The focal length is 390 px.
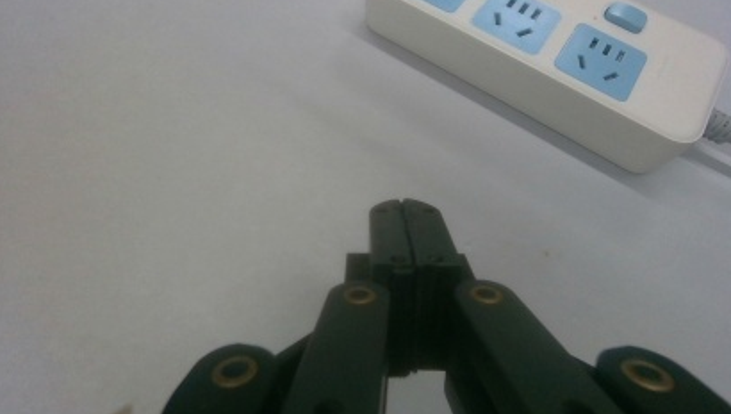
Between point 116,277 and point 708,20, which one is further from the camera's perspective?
point 708,20

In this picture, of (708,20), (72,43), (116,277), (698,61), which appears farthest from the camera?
(708,20)

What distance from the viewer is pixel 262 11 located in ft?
0.694

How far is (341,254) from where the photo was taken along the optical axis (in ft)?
0.532

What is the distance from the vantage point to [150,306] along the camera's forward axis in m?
0.150

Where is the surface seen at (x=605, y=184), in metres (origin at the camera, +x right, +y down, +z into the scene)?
(0.113, -0.011, 0.181)

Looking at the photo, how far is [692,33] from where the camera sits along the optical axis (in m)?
0.182

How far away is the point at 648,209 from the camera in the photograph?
17.8cm

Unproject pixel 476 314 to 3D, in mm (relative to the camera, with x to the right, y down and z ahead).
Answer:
(19, 19, 66)

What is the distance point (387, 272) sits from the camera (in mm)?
82

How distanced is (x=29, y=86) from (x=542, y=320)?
0.257 m

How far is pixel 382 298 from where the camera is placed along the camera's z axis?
7.2cm

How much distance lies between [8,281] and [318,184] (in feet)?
0.416

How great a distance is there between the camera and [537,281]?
0.532 feet

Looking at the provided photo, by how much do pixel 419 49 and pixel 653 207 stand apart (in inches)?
5.30

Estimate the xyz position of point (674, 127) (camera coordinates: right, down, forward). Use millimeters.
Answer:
(129, -33, 160)

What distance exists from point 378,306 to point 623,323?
13.9 centimetres

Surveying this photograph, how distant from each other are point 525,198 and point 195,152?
15.2 cm

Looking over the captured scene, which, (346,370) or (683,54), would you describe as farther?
(683,54)

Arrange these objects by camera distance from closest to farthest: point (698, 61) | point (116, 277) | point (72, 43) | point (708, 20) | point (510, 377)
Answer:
1. point (510, 377)
2. point (116, 277)
3. point (698, 61)
4. point (72, 43)
5. point (708, 20)

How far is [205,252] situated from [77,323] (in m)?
0.052

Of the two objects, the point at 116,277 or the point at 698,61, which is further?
the point at 698,61

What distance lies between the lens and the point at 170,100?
0.611ft
